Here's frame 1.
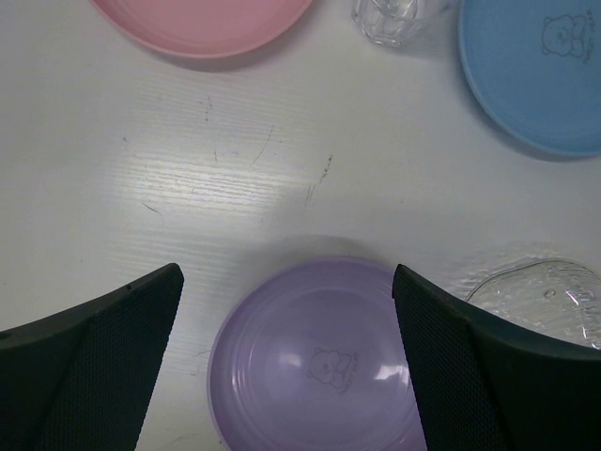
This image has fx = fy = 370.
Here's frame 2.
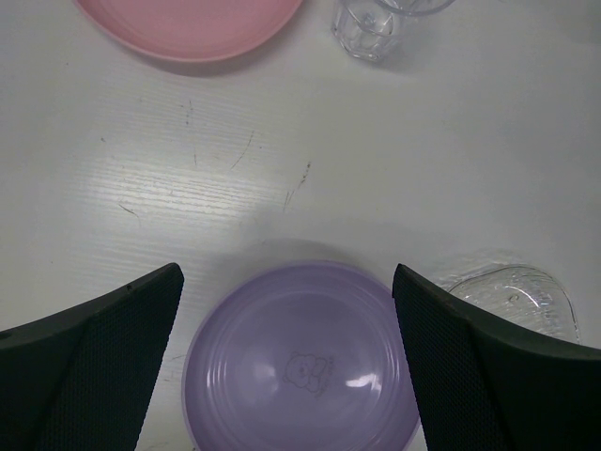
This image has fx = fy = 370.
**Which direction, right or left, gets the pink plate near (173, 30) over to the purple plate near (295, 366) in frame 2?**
right

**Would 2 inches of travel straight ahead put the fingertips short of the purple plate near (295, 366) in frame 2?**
no

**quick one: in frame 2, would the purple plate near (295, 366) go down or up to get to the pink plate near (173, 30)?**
up

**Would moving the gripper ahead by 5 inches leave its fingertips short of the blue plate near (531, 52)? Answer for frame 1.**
yes

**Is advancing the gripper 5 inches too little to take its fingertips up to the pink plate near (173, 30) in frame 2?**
yes

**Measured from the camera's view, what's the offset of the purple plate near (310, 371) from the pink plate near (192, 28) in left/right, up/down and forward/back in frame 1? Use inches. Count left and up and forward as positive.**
(-3.7, -10.9, 0.7)

